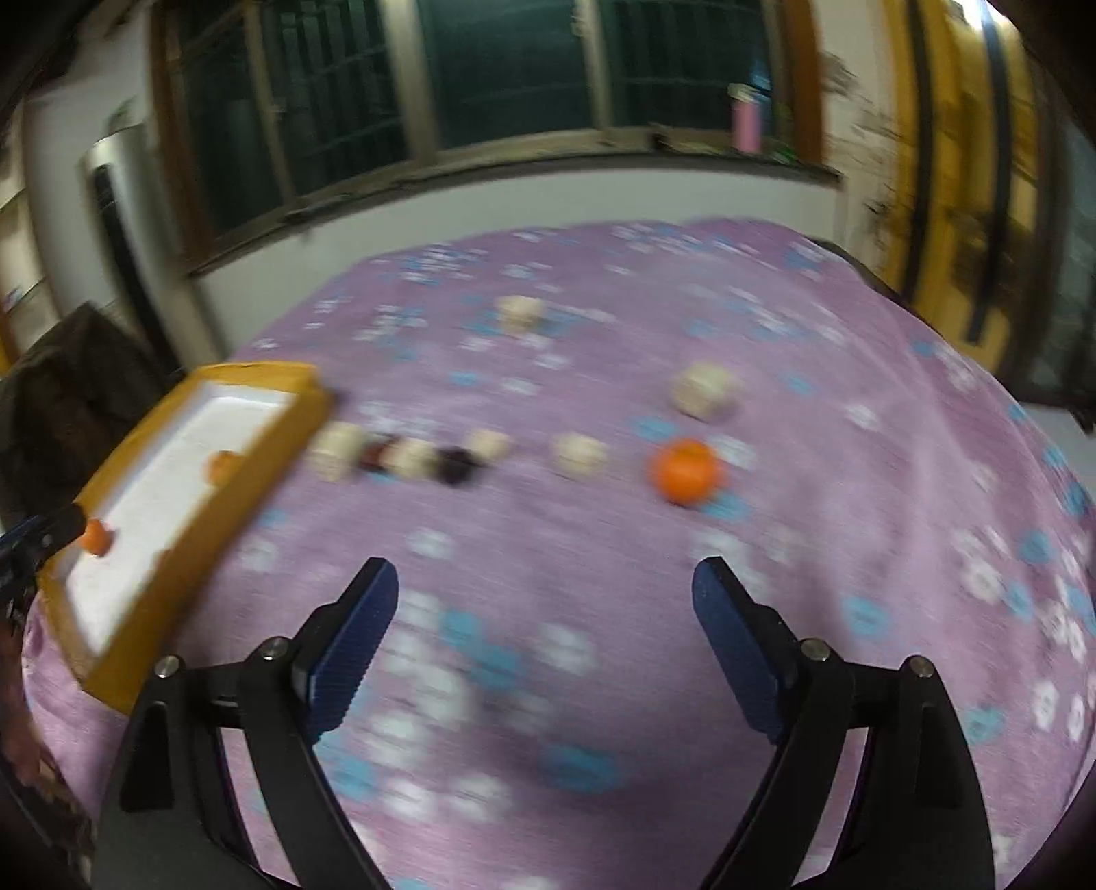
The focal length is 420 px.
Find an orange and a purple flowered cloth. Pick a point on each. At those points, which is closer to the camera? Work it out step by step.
Orange: at (686, 471), depth ≈ 19.2 cm
Purple flowered cloth: at (546, 728), depth ≈ 13.4 cm
Comparison: 13.4 < 19.2
Answer: purple flowered cloth
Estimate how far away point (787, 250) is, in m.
0.46
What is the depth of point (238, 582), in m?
0.20
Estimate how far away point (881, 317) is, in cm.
29.3
